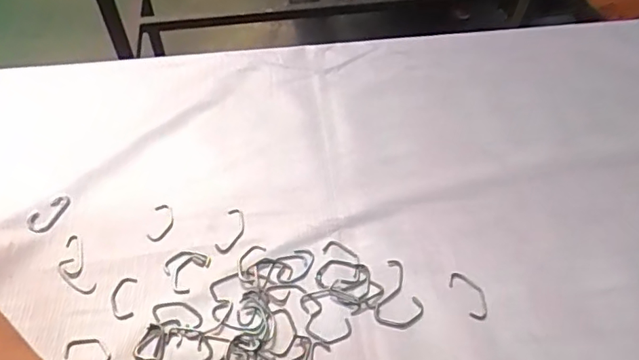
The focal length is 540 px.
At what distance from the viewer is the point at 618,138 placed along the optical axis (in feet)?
1.59

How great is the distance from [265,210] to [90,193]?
0.15 metres

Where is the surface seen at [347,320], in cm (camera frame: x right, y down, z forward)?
(2.0, 9.8, 37.6)

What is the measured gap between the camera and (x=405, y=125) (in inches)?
19.72

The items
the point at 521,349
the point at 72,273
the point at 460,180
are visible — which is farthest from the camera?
the point at 460,180

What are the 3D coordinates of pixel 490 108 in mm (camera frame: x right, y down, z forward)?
(164, -69, 516)

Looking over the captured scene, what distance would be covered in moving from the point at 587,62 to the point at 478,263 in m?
0.27

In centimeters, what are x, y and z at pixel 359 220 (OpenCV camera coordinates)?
(3.2, 3.2, 43.1)

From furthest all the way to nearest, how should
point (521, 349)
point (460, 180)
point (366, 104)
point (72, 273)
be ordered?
point (366, 104)
point (460, 180)
point (72, 273)
point (521, 349)

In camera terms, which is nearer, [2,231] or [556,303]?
[556,303]

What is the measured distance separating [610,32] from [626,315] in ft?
1.03

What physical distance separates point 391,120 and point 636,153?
0.22 metres

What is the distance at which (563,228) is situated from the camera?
1.406 ft

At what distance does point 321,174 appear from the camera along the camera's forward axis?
466 mm

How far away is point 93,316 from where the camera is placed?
383mm

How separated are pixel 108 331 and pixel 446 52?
1.363ft

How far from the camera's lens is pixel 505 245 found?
416 millimetres

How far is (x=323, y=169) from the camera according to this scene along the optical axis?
0.47 metres

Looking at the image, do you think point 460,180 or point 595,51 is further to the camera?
point 595,51

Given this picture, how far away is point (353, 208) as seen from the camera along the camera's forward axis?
0.44 m

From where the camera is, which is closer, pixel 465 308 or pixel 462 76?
pixel 465 308

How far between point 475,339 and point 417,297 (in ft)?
0.16

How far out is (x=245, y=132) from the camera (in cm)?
48.5
